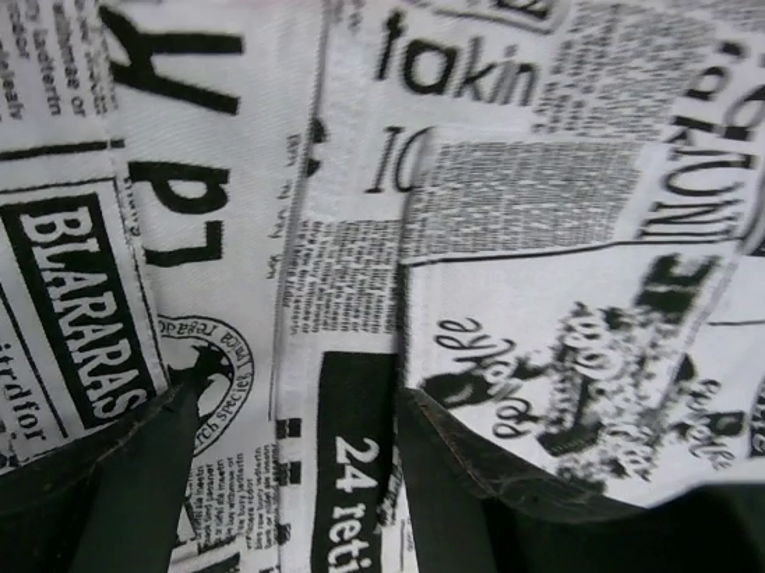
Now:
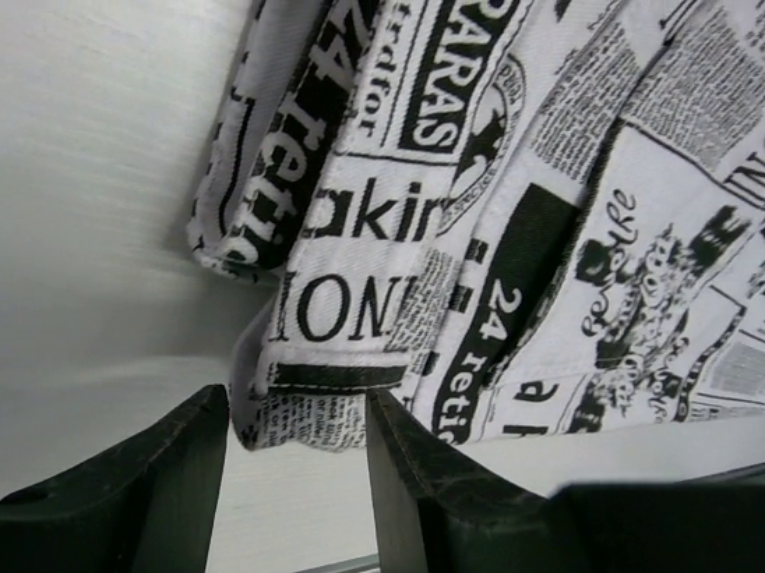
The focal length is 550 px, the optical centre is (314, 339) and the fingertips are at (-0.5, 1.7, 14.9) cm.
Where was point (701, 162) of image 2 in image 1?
[567, 246]
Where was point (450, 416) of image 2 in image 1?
[342, 564]
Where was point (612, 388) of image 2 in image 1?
[608, 460]
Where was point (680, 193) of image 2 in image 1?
[554, 284]
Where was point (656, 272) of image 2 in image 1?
[596, 345]
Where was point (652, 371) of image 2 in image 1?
[677, 422]
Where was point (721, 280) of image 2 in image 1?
[722, 315]
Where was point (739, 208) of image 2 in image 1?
[683, 252]
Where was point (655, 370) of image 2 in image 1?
[682, 419]
